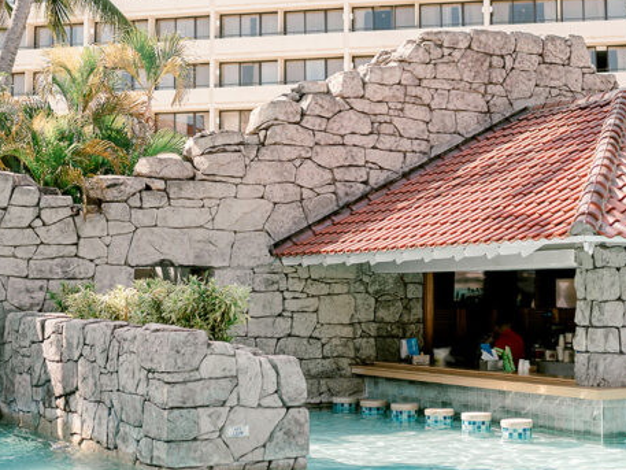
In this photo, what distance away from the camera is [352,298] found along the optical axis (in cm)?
1679

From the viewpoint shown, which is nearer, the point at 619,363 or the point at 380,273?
the point at 619,363

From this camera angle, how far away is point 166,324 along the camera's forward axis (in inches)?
468

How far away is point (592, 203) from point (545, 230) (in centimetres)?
60

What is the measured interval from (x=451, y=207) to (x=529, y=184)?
3.60 feet

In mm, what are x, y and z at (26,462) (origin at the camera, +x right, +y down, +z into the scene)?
(-2883, 2284, 11067)

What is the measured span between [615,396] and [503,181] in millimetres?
3542

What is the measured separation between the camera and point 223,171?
1602cm

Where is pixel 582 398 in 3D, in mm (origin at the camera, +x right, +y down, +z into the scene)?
(3066, 1847, 12871)

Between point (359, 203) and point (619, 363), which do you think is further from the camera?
point (359, 203)

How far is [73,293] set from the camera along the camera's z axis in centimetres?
1430

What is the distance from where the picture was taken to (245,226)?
16159 millimetres

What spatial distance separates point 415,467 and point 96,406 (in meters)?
3.30

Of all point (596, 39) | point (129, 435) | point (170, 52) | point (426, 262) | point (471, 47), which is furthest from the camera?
point (596, 39)

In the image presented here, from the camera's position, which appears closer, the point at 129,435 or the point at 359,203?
the point at 129,435

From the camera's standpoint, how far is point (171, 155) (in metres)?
15.8

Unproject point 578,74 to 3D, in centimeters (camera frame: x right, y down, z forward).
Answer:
(460, -279, 1928)

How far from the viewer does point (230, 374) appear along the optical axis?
10090 millimetres

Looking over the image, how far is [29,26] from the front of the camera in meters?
47.2

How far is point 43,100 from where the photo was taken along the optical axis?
888 inches

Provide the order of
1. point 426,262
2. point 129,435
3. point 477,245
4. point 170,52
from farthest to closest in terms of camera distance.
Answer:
point 170,52 → point 426,262 → point 477,245 → point 129,435

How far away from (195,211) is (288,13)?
31763 mm

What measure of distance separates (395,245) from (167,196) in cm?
366
